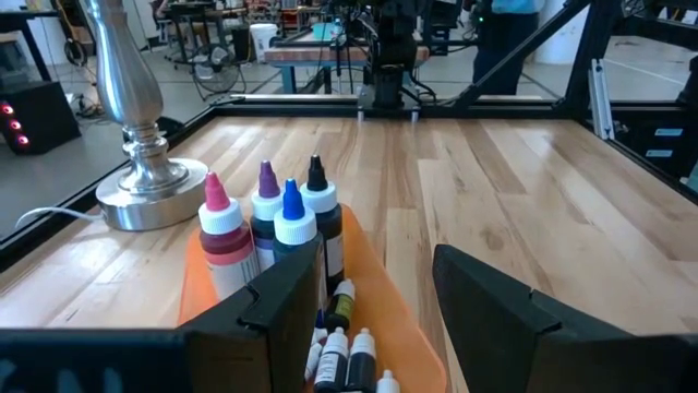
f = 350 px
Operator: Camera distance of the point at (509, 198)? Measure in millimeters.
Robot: That's 440 mm.
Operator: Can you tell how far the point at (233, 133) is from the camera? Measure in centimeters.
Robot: Estimated at 68.0 cm.
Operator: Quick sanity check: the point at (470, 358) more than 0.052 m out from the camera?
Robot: Yes
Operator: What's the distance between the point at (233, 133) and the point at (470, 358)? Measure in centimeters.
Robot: Looks like 66.9 cm.
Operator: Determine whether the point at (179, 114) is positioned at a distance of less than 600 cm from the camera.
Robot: Yes
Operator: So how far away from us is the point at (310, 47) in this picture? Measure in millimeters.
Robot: Its depth is about 1928 mm.
